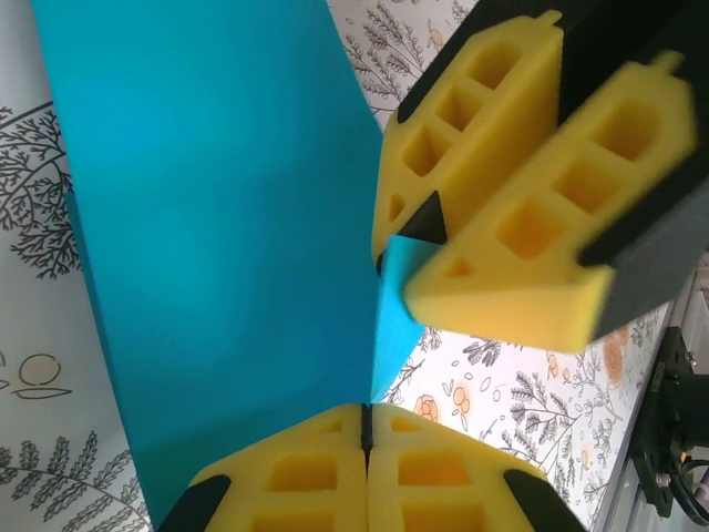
Q: What's the distance to point [335, 447] from the camera position (cm)? Reply in plain English.
A: The depth is 7.1 centimeters.
Q: Range to point [52, 303] (cm)? Reply in plain English.
A: I'd say 10.1 centimeters.
Q: Please determine whether point [41, 210] is closer to the camera than point [248, 183]. (yes/no)
A: Yes
Q: In terms of distance to the camera, which is greater: point [43, 429] or point [561, 397]? Reply in plain English.
A: It would be point [561, 397].
Q: how far away is point [512, 396] from the camera in this shot
(in cm) Reply in plain English.
A: 22.9 centimeters or so.
Q: Determine the distance from point [52, 303] to point [512, 396]. (in cm) Reply in plain English.
A: I get 21.0 centimeters.
Q: Between point [248, 183] and point [561, 397], what's the distance (cm)? Reply in plain English.
A: ~23.5 centimeters
